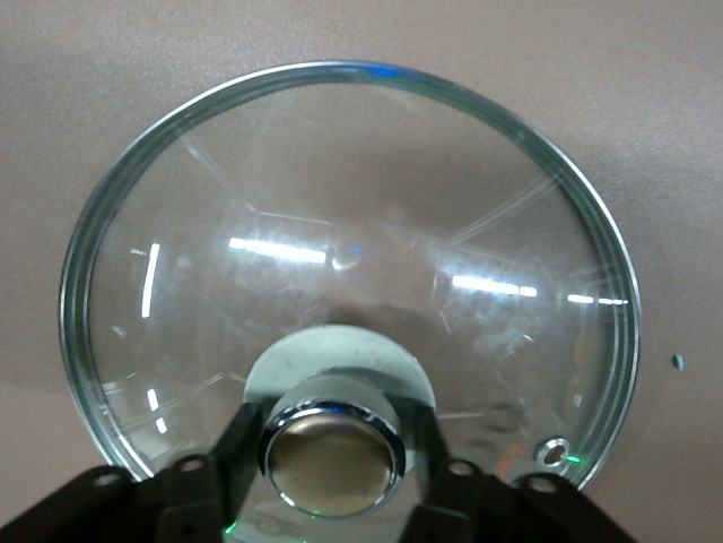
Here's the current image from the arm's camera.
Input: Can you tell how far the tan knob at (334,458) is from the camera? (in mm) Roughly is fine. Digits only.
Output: 133
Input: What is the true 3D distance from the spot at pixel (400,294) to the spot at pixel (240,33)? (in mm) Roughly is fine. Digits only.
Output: 114
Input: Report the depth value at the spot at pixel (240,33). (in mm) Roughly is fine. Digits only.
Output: 154
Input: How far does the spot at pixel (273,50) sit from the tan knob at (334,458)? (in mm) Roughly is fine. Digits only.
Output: 139
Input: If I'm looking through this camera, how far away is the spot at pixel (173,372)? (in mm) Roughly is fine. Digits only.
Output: 197
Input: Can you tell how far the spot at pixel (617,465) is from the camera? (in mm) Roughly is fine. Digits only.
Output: 205
